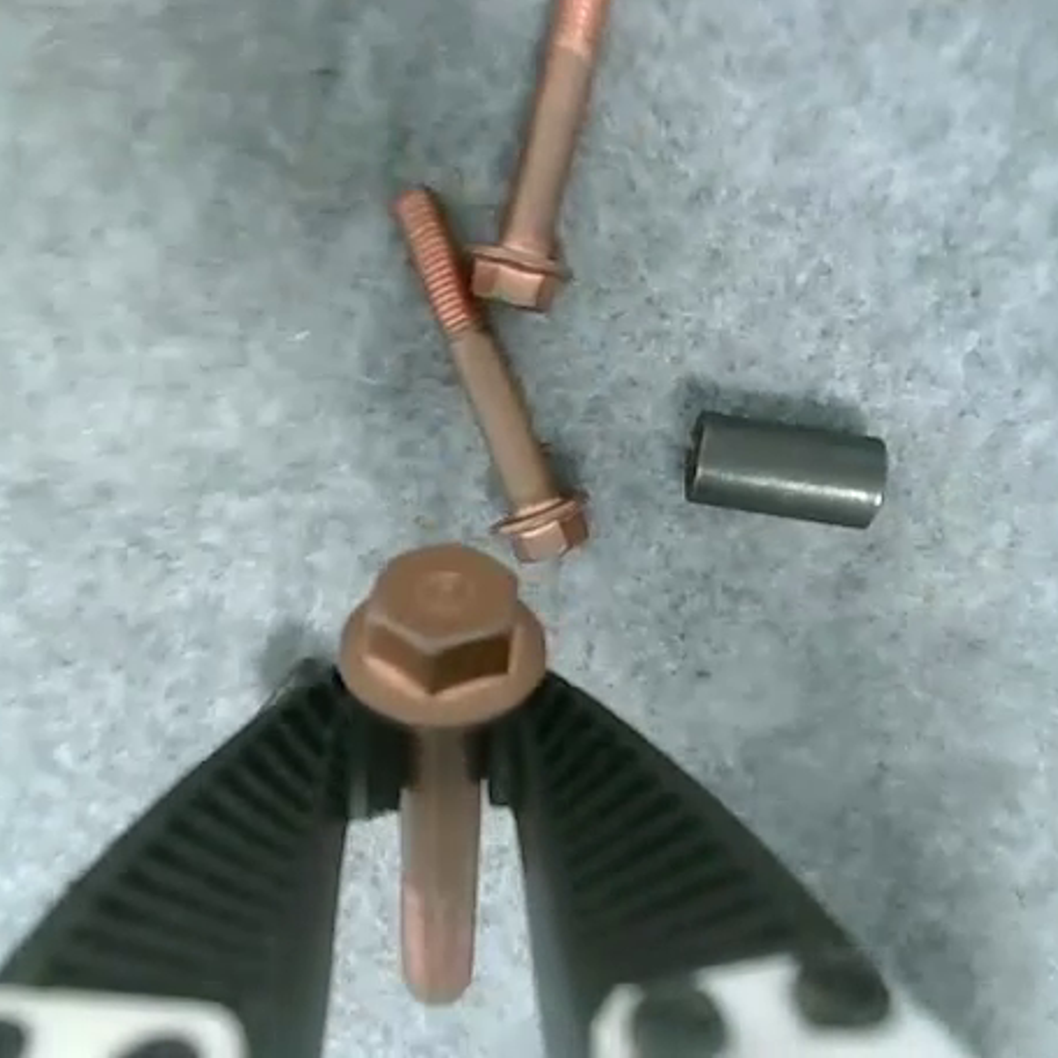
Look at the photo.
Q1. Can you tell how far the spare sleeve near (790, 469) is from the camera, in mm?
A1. approximately 178 mm

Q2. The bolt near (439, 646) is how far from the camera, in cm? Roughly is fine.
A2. approximately 11 cm

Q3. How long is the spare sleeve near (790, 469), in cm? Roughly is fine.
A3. approximately 3 cm

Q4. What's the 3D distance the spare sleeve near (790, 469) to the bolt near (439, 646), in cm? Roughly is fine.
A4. approximately 9 cm

